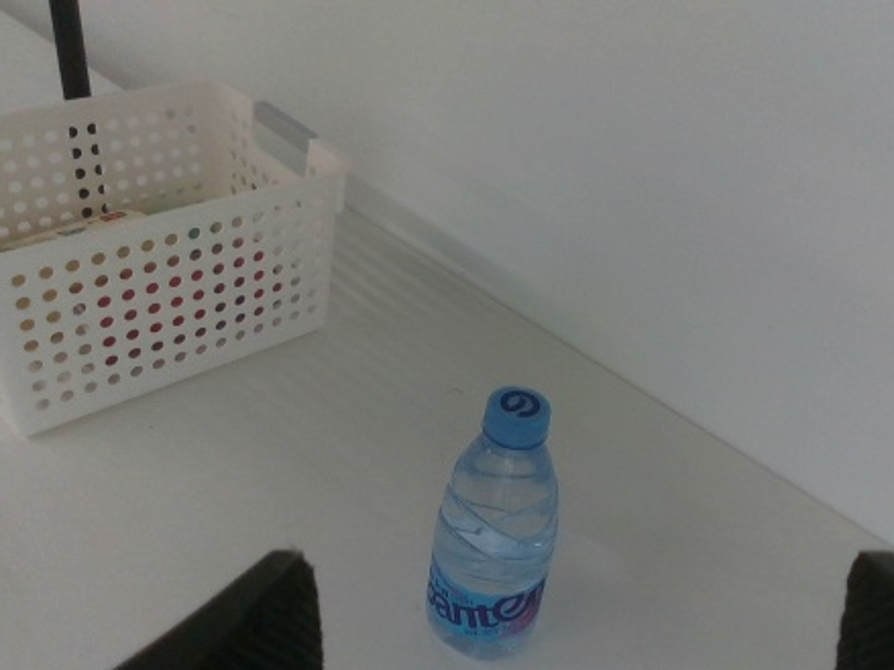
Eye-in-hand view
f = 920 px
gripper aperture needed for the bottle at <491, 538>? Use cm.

6.2 cm

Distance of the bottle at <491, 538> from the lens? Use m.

Approximately 0.451 m.

